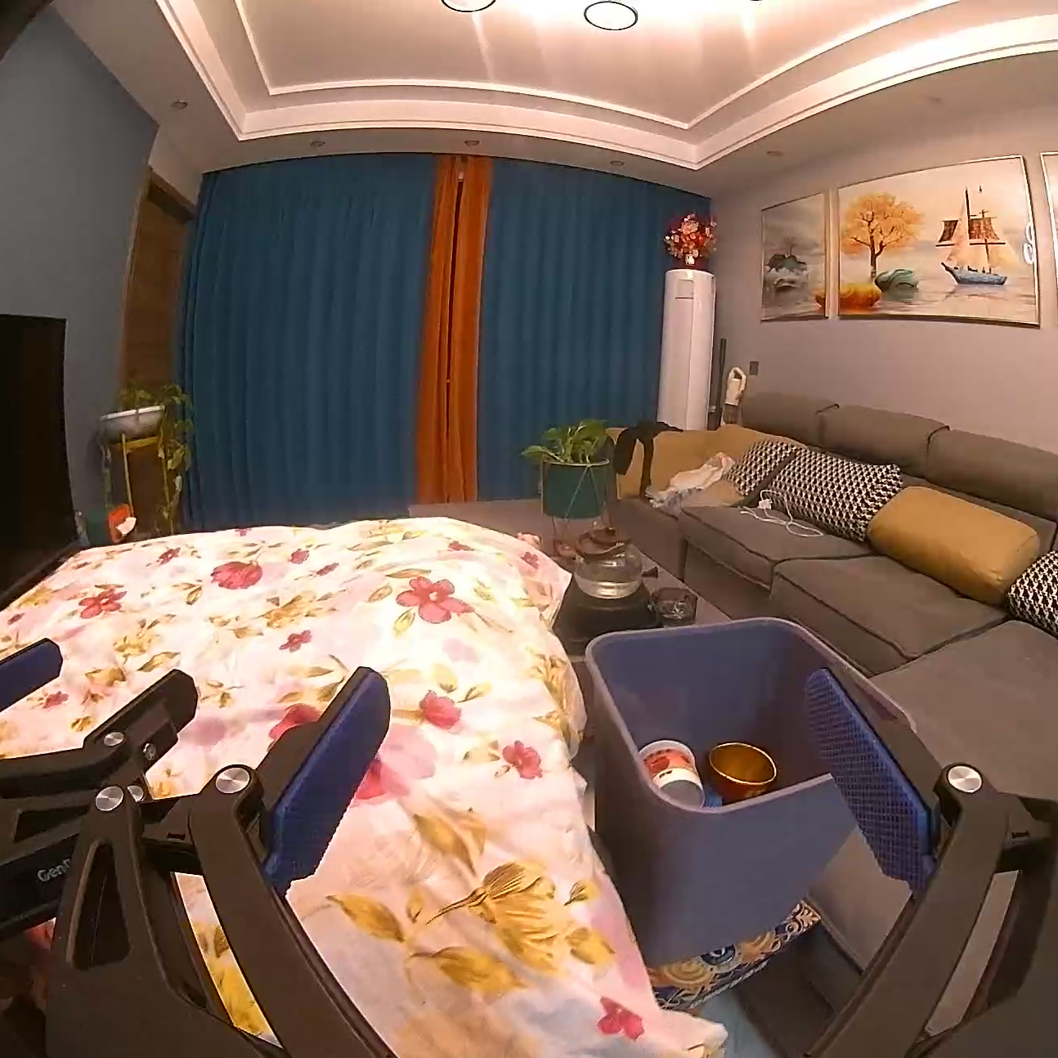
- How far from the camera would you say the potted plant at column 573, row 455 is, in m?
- Approximately 1.419 meters
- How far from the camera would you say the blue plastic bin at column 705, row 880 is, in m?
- Approximately 0.248 meters
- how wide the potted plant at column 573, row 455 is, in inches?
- Approximately 7.6 inches
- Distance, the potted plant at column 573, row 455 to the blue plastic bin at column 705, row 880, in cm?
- Approximately 125.5 centimeters
